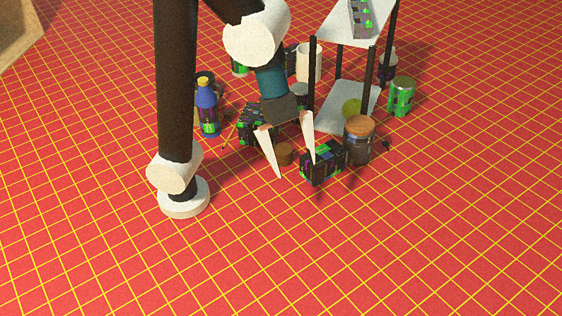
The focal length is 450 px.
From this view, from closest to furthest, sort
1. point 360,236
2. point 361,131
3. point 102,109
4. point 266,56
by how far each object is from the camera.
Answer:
point 266,56, point 360,236, point 361,131, point 102,109

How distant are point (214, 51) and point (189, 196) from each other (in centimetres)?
77.2

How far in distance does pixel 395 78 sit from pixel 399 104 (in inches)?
3.15

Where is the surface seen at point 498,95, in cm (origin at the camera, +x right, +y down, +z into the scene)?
(70.5, -20.1, 146.7)

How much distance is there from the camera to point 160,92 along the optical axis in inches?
34.69

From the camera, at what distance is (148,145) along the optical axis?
4.355ft

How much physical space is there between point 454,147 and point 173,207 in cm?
80.3

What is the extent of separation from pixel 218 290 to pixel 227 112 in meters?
0.597

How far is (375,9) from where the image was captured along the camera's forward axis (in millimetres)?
1251

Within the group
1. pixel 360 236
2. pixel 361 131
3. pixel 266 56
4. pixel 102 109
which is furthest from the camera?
pixel 102 109

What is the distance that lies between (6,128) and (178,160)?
0.752 metres

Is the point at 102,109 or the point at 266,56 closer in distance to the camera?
the point at 266,56

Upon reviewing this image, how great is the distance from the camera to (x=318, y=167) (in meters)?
1.152

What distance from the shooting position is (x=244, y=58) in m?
0.840

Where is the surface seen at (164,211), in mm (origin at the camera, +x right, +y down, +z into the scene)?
(-295, 136, 1125)

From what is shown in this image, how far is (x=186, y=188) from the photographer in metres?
1.096

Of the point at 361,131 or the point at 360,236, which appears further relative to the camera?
the point at 361,131

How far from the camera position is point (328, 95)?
1.476 m

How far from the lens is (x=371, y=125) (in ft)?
3.860

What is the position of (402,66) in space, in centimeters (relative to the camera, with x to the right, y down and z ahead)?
(43.2, -32.7, 160.5)

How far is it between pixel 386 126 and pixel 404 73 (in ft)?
0.997

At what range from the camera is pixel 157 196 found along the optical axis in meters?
1.139

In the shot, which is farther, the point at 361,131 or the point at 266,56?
the point at 361,131
